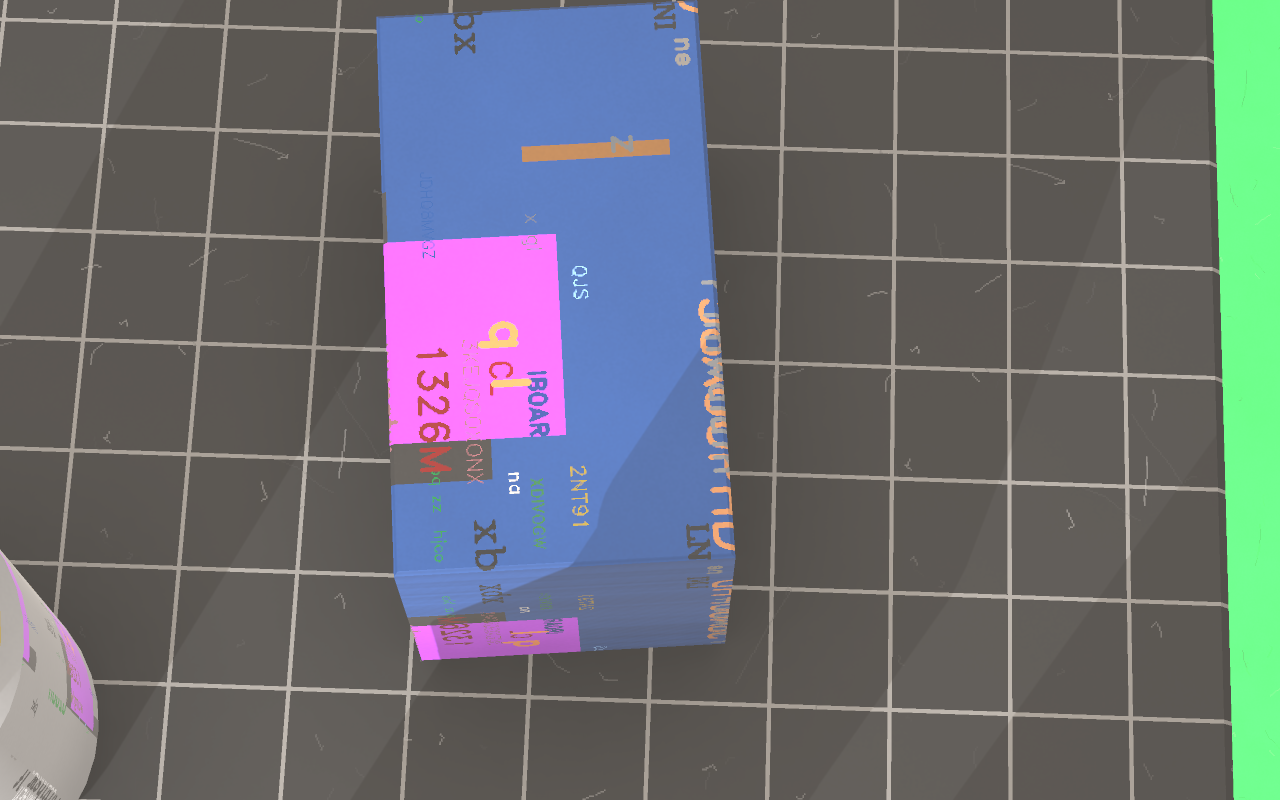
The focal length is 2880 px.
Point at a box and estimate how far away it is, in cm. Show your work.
Pixel: (553, 331)
Opposite edges: (386, 339), (718, 321)
Size in the image = sqrt((718 - 386)**2 + (339 - 321)**2) = 332 px
Physical size ~ 6.3 cm
Distance from the camera = focal length * physical size / size in the image = 2880 * 6.3 / 332 = 54.7 cm
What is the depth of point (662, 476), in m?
0.538
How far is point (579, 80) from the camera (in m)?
0.562
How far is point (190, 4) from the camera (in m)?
0.647
